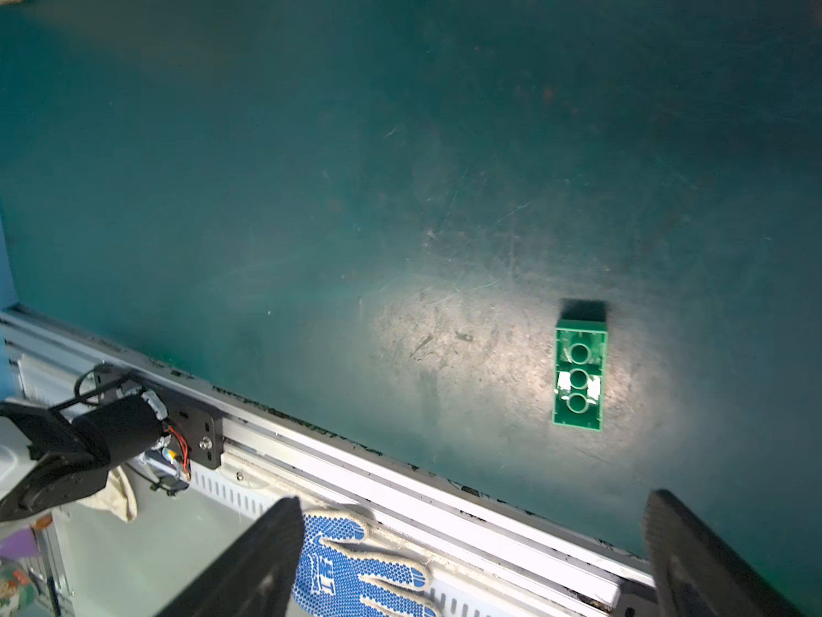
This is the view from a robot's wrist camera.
For alignment with the long dark green brick located at (580, 372), is a rightward move of the end effector required?
A. No B. Yes
=> B
Along the approach direction, how far is the long dark green brick located at (580, 372) past the fingertips?
A. 13.4 cm B. 20.6 cm C. 31.6 cm D. 48.6 cm
=> A
